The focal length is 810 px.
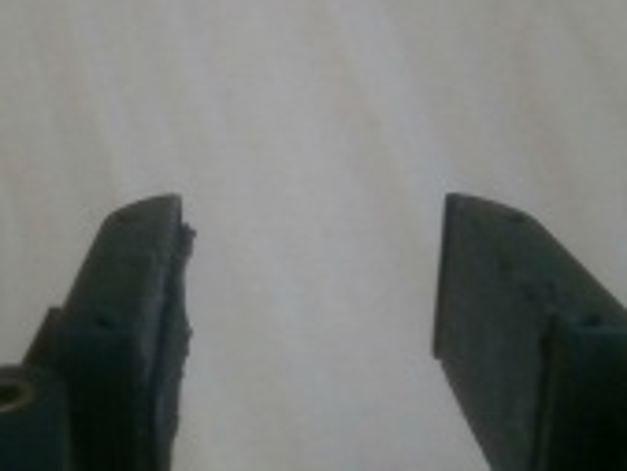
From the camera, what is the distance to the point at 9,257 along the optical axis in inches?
8.69

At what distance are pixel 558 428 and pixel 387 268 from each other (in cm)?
16.3

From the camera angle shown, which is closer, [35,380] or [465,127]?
[35,380]

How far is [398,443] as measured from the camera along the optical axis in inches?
8.87

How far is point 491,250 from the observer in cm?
8.8

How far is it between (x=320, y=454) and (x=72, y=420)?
157mm

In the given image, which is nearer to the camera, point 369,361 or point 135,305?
point 135,305

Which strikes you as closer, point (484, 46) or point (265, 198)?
point (265, 198)

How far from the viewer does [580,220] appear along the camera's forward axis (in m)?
0.253

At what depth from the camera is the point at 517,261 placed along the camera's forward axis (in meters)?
0.085

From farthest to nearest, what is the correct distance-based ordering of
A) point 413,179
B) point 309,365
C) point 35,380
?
1. point 413,179
2. point 309,365
3. point 35,380

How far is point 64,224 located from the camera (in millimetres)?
226

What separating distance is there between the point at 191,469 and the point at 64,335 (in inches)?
6.00

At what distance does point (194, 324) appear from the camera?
0.737ft

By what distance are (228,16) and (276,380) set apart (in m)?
0.115

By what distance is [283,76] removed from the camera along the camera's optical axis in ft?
0.823

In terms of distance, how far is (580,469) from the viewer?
7.7cm

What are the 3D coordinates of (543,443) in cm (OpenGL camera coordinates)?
(2.1, -1.9, -7.7)

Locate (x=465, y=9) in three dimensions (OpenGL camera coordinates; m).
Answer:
(0.050, 0.075, -0.269)

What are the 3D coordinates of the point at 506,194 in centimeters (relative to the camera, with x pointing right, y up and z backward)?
(5.8, 1.3, -25.2)

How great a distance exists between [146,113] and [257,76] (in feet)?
0.121

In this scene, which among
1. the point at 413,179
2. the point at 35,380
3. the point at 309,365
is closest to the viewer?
the point at 35,380

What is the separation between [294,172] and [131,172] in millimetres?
49
